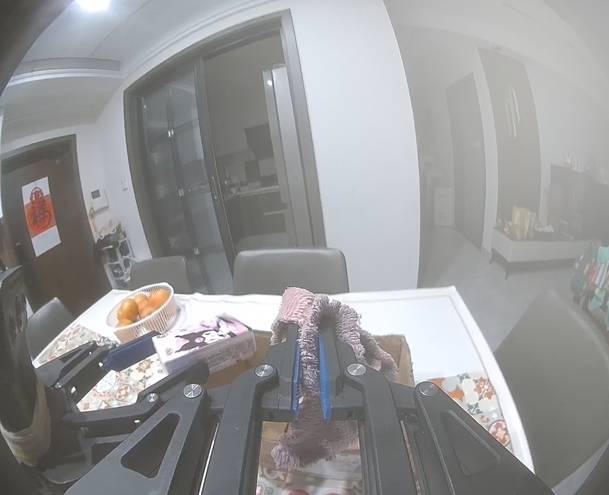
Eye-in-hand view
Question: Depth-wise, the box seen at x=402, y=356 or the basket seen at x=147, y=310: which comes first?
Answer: Comparing how far the box seen at x=402, y=356 and the basket seen at x=147, y=310 are from the camera, the nearer is the box.

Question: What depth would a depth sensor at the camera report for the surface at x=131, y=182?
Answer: In this image, the depth of the surface at x=131, y=182 is roughly 59.5 inches.

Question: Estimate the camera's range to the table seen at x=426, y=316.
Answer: Measured from the camera, the table seen at x=426, y=316 is 19.0 inches away.

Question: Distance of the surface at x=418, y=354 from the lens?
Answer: The surface at x=418, y=354 sits 15.4 inches from the camera.

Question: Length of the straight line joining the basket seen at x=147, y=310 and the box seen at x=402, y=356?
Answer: The vector from the basket seen at x=147, y=310 to the box seen at x=402, y=356 has a length of 25.8 inches.

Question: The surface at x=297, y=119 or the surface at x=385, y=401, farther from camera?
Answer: Of the two, the surface at x=297, y=119 and the surface at x=385, y=401, the farther is the surface at x=297, y=119.

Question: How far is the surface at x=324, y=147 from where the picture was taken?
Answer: The z-distance from the camera to the surface at x=324, y=147 is 47.5 inches.

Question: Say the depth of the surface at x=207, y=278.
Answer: The surface at x=207, y=278 has a depth from the camera of 75.9 inches.

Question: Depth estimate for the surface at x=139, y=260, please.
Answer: The scene depth at the surface at x=139, y=260 is 70.1 inches.

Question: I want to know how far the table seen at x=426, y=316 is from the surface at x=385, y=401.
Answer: A straight line from the table seen at x=426, y=316 to the surface at x=385, y=401 would be 19.6 inches long.

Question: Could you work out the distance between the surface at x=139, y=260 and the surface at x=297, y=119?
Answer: The surface at x=139, y=260 and the surface at x=297, y=119 sit about 71.5 inches from each other.

